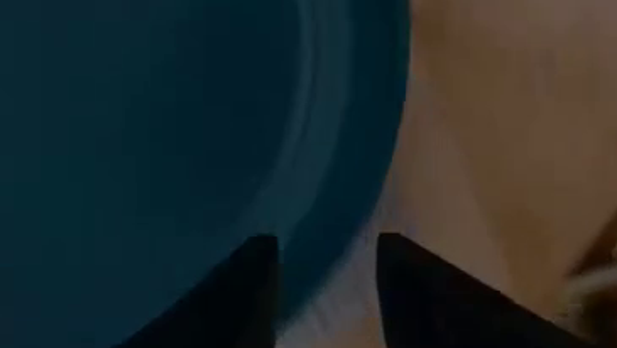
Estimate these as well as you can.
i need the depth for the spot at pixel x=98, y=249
roughly 16.2 centimeters
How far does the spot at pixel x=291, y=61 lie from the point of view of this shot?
roughly 15.3 centimeters
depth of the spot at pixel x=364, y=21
roughly 15.0 centimeters
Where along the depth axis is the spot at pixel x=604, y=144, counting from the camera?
roughly 17.9 centimeters
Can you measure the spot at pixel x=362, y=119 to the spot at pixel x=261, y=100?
roughly 3.0 centimeters
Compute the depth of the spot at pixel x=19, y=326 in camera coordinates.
roughly 16.6 centimeters
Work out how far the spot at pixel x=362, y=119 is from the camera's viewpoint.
roughly 15.8 centimeters
